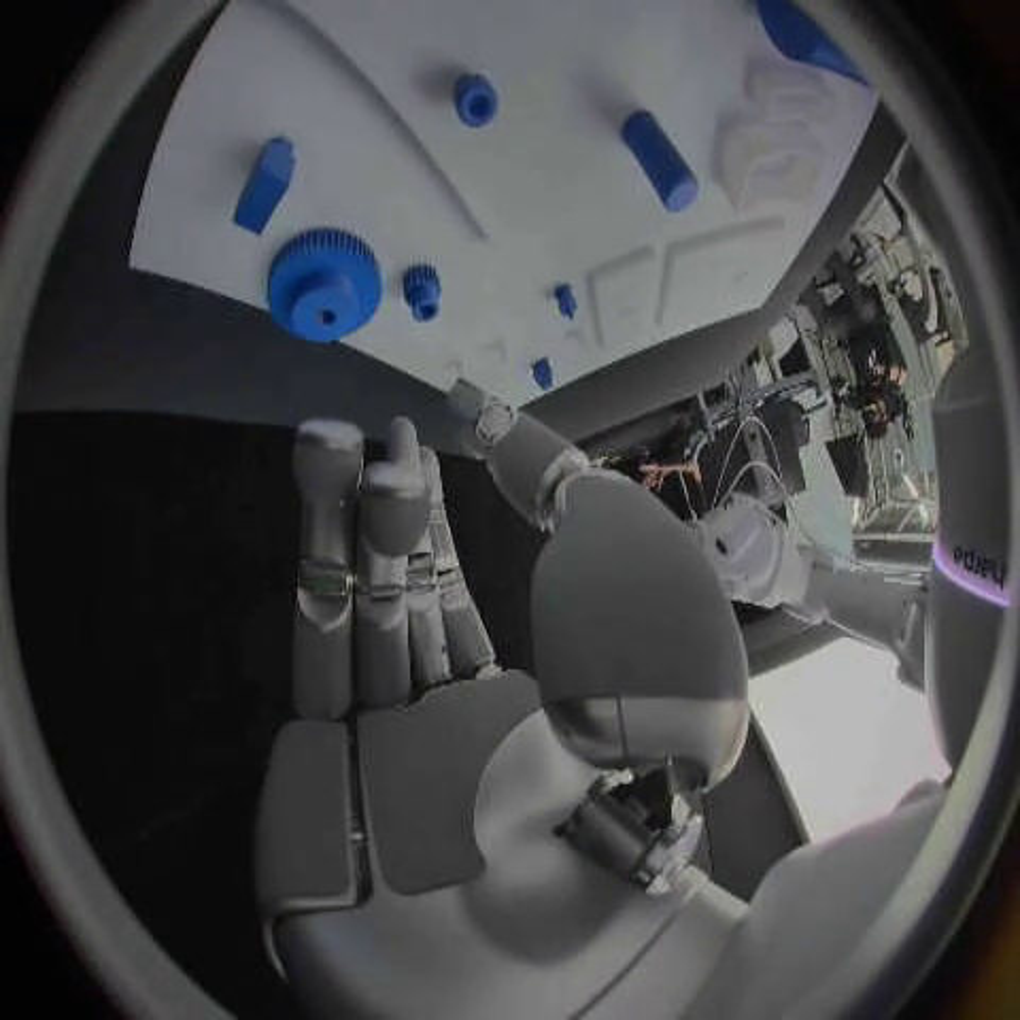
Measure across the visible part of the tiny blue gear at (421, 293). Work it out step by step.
Actual size ≈ 2.7 cm
Endpoints: (421, 264), (421, 321)
Size in pixels = 321 − 264 = 57 px
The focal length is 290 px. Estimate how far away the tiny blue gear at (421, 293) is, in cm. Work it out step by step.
Depth = focal length × actual size / size in pixels = 290 × 2.7 / 57 = 13.7 cm
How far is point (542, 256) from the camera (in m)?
0.152
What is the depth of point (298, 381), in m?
0.192
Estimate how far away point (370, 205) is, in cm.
9.1
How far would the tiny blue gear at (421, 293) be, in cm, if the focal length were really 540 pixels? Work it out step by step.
Depth = focal length × actual size / size in pixels = 540 × 2.7 / 57 = 25.6 cm
